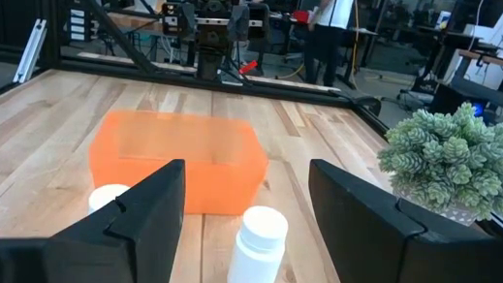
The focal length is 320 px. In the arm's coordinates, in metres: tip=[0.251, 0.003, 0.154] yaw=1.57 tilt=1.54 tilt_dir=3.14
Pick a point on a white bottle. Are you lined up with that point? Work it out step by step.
White bottle: pixel (260, 238)
Where the gripper would land if lowered straight down: below the image
Offset right in the image ≈ 0.027 m
Offset up in the image ≈ 0.088 m
Image right, in the arm's axes = (cos(yaw), sin(yaw)) = (cos(1.57), sin(1.57)) = (0.001, 1.000)
Image up, in the arm's axes = (-sin(yaw), cos(yaw)) = (-1.000, 0.001)
Move = offset right × image right + offset up × image up = 0.027 × (0.001, 1.000) + 0.088 × (-1.000, 0.001) = (-0.088, 0.027) m
Target = tip + move = (0.251, 0.003) + (-0.088, 0.027) = (0.163, 0.030) m
Length of the move = √((-0.088)² + 0.027²) = 0.092 m
Lined up (within 0.02 m)? 0.092 ≥ 0.02, so no
